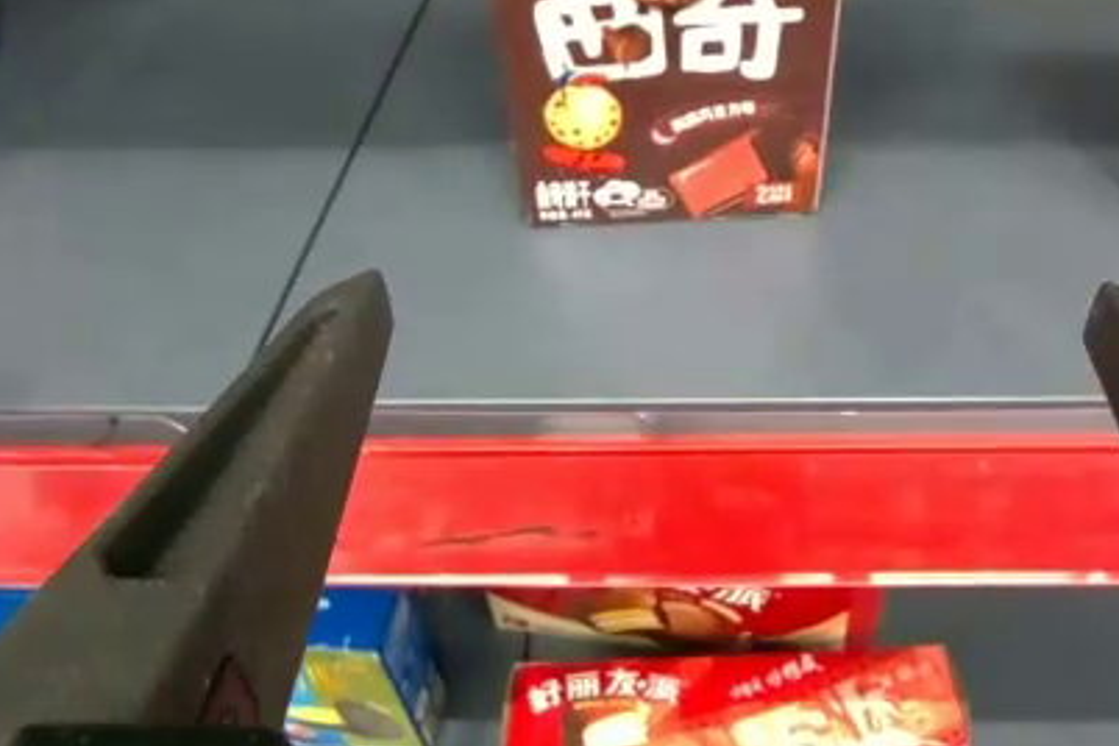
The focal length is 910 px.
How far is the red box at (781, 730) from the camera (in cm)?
47.9
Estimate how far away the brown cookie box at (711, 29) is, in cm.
24.0
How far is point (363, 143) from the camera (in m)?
0.320
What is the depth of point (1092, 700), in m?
0.587
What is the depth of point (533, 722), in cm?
48.5
